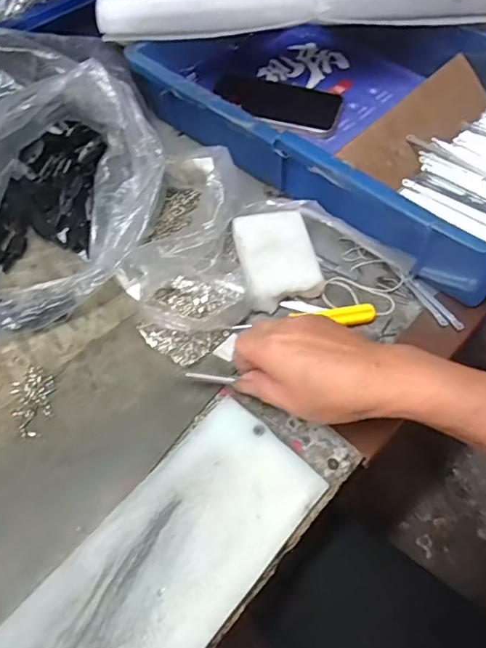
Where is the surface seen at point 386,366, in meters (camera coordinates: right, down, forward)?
(0.086, 0.025, 0.305)

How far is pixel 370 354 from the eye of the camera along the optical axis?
0.313 meters

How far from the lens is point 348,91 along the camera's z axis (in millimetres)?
566

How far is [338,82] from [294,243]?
266mm

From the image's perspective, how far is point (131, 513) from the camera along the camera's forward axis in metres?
0.328

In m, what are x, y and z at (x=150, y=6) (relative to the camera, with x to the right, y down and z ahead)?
(-0.089, -0.305, 0.476)

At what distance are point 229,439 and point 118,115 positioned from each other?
0.260 metres

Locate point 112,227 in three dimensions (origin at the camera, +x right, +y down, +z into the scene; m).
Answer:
(-0.109, -0.081, 0.419)

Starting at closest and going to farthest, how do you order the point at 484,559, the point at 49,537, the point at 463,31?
the point at 49,537 < the point at 463,31 < the point at 484,559

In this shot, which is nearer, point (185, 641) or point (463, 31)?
point (185, 641)

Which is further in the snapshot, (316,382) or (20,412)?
(20,412)

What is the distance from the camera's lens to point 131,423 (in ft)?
1.199

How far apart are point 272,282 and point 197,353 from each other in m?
0.083

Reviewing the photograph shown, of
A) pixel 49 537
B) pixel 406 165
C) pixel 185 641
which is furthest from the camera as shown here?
pixel 406 165

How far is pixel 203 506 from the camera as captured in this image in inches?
12.86

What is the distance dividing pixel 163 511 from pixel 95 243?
230mm

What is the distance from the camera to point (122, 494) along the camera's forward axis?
13.28 inches

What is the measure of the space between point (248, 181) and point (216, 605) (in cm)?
36.4

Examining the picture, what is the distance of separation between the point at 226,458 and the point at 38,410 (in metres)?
0.142

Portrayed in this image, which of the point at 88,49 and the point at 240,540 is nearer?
the point at 240,540

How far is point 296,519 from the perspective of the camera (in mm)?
326

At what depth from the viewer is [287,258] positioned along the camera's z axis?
0.419 meters

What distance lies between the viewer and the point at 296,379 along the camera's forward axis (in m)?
0.318
